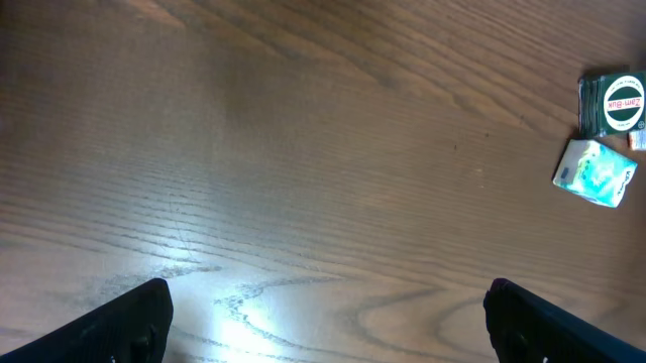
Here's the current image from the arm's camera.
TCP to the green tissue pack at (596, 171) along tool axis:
24.6 centimeters
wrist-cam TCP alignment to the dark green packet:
Right 29.9 centimeters / up 0.8 centimeters
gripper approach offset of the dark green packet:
27.6 centimeters
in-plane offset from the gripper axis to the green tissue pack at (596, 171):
Right 29.0 centimeters / down 7.0 centimeters
